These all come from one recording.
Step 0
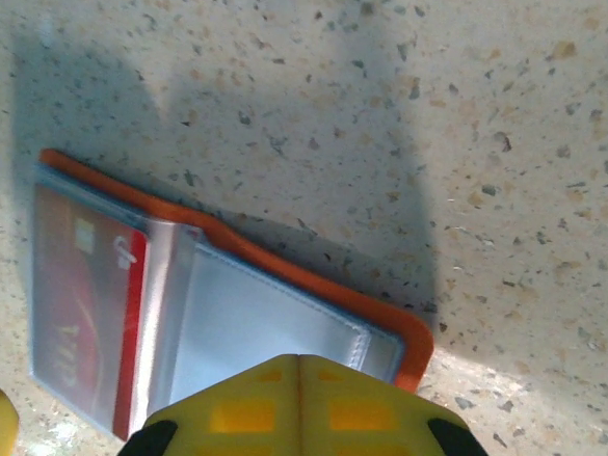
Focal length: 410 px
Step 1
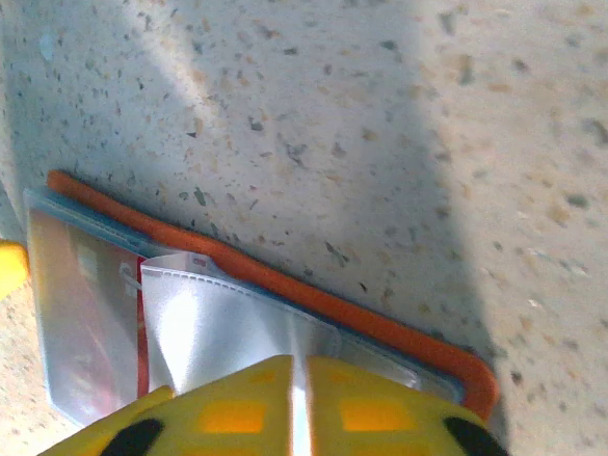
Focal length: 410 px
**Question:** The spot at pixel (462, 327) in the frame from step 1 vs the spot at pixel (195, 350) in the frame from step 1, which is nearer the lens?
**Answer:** spot at pixel (462, 327) in the frame from step 1

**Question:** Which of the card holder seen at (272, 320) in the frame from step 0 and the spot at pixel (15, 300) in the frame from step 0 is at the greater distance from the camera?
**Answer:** spot at pixel (15, 300) in the frame from step 0

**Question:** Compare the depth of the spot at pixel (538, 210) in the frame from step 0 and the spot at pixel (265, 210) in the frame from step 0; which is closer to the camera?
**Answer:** spot at pixel (538, 210) in the frame from step 0

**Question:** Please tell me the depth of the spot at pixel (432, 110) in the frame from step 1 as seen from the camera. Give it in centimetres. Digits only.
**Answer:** 7.3

